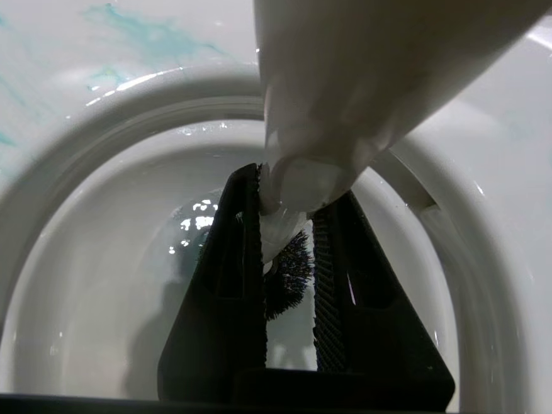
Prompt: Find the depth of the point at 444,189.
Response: 22.7 cm

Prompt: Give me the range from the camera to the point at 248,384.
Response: 6.6 cm

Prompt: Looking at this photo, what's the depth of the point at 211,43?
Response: 19.7 cm

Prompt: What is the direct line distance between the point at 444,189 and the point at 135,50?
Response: 17.6 cm

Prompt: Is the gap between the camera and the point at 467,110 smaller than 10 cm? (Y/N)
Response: N

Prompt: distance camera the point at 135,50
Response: 19.1 cm

